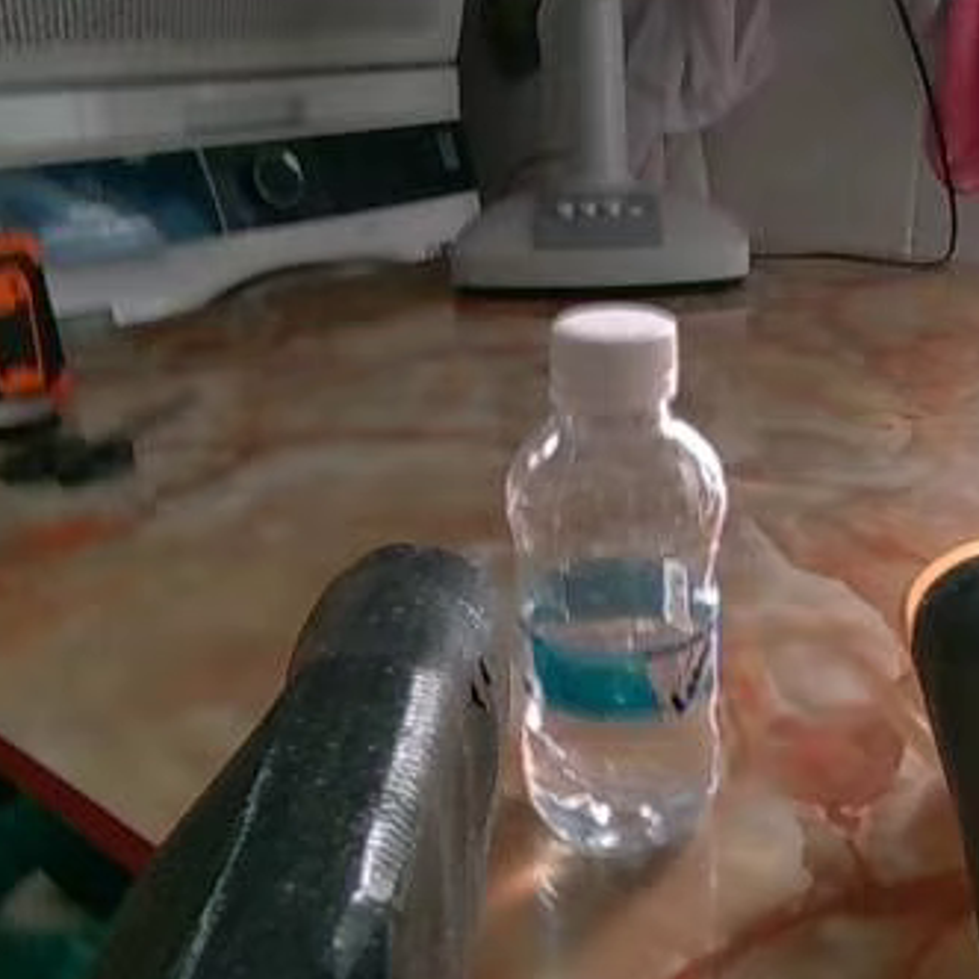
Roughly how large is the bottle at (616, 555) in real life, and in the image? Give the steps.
Real size ≈ 13.6 cm
Opposite edges: (616, 308), (616, 853)
Size in the image = 853 − 308 = 545 px
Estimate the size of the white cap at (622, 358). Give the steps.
Real size ≈ 2.8 cm
Opposite edges: (552, 358), (676, 358)
Size in the image = 676 − 552 = 124 px
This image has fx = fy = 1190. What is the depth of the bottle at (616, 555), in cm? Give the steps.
Depth = focal length × real size / size in the image = 1190 × 13.6 / 545 = 29.7 cm
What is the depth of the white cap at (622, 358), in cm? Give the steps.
Depth = focal length × real size / size in the image = 1190 × 2.8 / 124 = 26.9 cm
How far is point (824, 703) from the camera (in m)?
0.371
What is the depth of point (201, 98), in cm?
98.2
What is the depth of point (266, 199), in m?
1.053
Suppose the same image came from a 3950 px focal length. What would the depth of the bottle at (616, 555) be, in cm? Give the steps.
Depth = focal length × real size / size in the image = 3950 × 13.6 / 545 = 98.6 cm
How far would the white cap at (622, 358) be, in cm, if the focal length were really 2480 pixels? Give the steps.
Depth = focal length × real size / size in the image = 2480 × 2.8 / 124 = 56.0 cm
